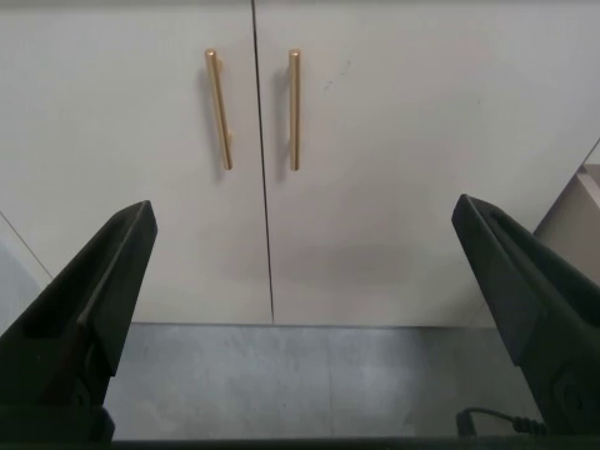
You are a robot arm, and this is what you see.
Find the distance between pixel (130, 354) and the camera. 840 millimeters
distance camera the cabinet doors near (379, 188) 493 millimeters
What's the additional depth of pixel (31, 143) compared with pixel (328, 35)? 78 millimeters
